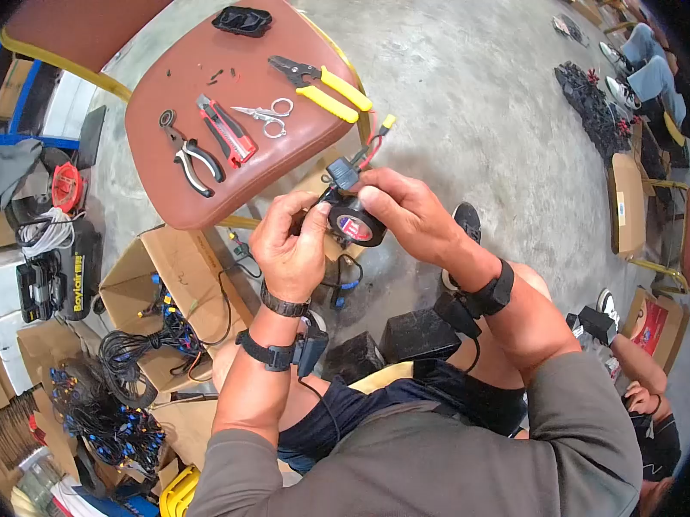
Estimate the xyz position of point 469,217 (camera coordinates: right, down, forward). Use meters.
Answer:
(0.369, -0.120, 0.715)

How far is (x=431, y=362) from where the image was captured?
504 millimetres

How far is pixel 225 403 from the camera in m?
0.283

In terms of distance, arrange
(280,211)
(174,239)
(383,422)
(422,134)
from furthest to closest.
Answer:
(422,134) → (174,239) → (383,422) → (280,211)

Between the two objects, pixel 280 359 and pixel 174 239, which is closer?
pixel 280 359

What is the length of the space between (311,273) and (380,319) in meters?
0.597

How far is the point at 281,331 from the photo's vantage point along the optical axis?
11.77 inches

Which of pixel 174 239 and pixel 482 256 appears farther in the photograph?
pixel 174 239

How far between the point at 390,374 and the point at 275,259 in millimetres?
438

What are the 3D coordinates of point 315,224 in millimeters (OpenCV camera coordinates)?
(-30, -36, 273)

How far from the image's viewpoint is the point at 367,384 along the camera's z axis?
55.4 centimetres

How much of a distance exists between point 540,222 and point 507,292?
2.379 feet

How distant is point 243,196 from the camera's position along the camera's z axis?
35.3cm

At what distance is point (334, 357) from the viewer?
751mm

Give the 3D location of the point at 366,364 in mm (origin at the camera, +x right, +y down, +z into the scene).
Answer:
(57, 272, 645)

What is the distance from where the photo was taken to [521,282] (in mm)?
258

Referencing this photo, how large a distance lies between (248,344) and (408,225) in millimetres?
233

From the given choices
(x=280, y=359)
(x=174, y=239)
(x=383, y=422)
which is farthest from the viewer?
(x=174, y=239)

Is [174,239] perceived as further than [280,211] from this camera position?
Yes

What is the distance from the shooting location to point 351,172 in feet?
0.883

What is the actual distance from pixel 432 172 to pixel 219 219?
24.76 inches

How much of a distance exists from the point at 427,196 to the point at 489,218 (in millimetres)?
632

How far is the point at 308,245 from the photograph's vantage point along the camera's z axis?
10.38 inches
